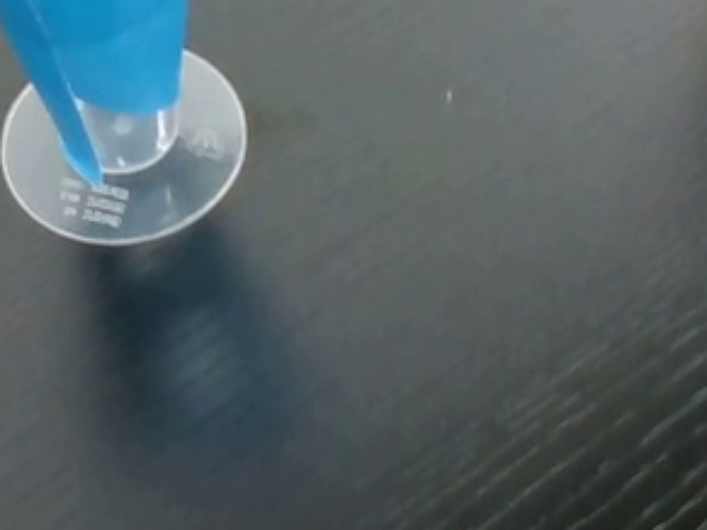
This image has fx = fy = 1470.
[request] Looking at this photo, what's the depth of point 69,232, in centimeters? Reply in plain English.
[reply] 30.2 centimeters.
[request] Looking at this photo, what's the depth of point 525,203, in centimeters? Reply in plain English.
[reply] 30.5 centimeters.
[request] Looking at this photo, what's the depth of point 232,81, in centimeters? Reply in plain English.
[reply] 32.3 centimeters.
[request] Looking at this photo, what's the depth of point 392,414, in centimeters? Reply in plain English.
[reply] 28.1 centimeters.
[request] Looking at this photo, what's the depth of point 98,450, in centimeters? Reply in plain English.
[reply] 27.7 centimeters.
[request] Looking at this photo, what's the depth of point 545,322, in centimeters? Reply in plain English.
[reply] 29.1 centimeters.
